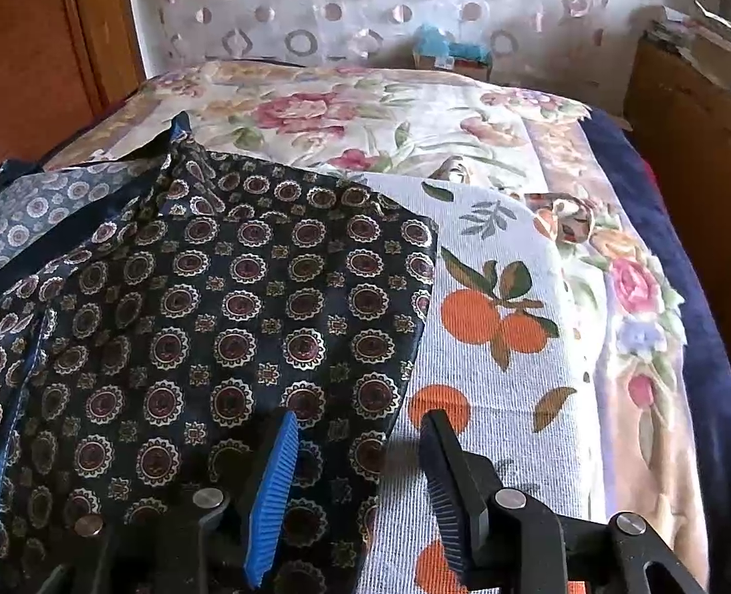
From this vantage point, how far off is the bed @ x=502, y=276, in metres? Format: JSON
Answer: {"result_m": 0.179}
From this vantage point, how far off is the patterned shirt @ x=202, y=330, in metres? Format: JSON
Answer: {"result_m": 0.142}
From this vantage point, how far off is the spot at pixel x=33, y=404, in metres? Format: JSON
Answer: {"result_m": 0.121}
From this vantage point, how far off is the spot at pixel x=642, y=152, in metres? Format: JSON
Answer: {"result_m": 1.356}
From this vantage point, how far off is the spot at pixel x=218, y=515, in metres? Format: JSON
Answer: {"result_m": 0.069}
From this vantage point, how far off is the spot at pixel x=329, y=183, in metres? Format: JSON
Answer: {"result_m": 0.209}
